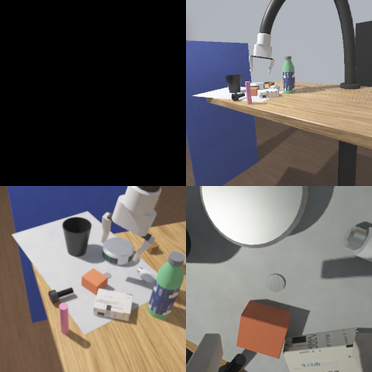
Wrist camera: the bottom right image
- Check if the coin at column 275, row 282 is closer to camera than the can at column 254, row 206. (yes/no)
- no
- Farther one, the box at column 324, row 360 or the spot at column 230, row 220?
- the box at column 324, row 360
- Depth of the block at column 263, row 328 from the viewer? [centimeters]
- 18.4 cm
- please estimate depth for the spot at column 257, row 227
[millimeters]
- 145 mm
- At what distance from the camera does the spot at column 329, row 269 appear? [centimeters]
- 18.5 cm
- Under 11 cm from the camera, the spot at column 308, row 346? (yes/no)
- no
